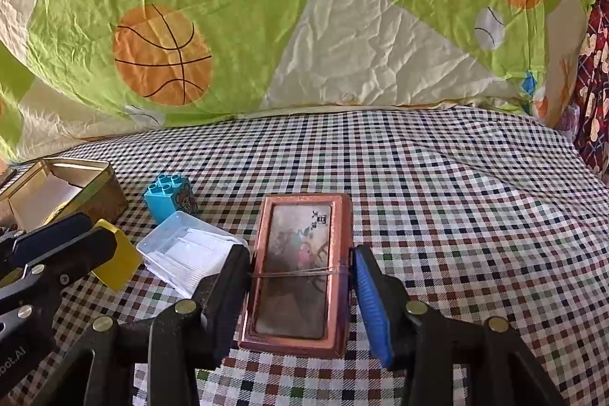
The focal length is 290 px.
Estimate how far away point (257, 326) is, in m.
0.099
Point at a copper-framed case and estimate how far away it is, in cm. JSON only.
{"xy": [332, 343], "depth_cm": 8.9}
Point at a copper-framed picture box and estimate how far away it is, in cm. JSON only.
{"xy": [299, 295], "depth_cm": 10.3}
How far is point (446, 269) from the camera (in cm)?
17.3
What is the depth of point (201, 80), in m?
0.361
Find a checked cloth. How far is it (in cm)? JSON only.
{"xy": [482, 209], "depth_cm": 21.5}
